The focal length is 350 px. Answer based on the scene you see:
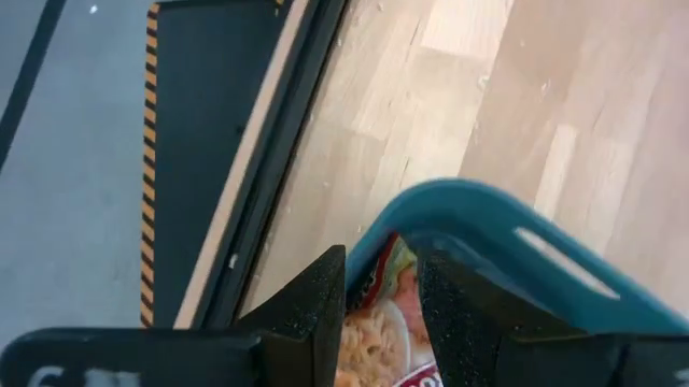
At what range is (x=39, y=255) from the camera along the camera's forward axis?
47.48 inches

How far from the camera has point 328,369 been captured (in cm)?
7.5

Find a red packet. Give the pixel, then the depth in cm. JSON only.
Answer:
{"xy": [377, 323], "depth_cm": 16.0}

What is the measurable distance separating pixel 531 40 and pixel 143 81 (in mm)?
1355

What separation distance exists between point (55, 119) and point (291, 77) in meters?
1.479

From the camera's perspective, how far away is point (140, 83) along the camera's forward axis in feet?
4.034

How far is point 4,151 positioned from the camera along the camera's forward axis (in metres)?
1.261

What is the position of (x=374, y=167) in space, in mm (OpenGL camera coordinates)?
(16, 19, -214)

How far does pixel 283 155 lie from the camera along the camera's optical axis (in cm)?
20.9

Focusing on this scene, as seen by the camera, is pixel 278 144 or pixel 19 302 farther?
pixel 19 302

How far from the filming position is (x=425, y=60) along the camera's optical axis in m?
0.217

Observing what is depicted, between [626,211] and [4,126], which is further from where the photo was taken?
[4,126]

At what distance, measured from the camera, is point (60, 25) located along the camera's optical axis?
128.9cm

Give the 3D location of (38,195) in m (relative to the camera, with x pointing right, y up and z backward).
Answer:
(-1.104, 0.008, -1.230)

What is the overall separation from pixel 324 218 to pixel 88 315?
1339 millimetres

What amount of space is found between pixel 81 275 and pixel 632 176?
148.5cm

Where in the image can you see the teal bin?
(517, 231)

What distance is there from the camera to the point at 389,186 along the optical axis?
0.212 metres
